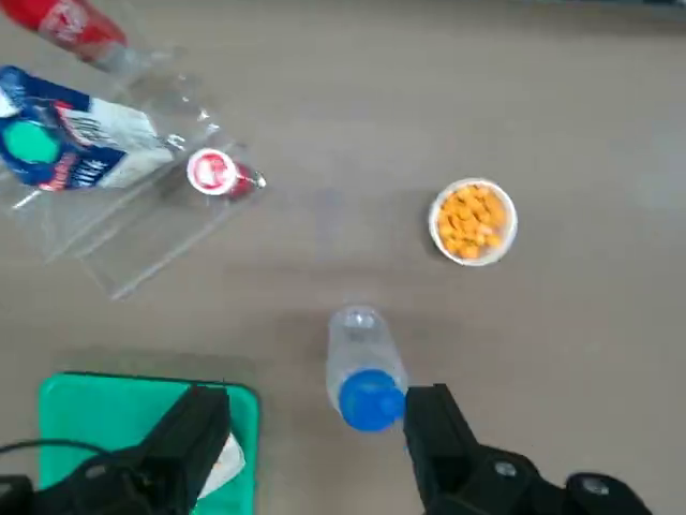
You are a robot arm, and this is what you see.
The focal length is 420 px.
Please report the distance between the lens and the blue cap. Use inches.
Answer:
16.2 inches from the camera.
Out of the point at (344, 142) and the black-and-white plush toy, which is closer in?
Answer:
I can't find the black-and-white plush toy in this picture.
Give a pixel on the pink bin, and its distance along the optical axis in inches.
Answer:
There isn't a pink bin in this view.
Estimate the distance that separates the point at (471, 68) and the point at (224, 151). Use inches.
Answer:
15.0 inches
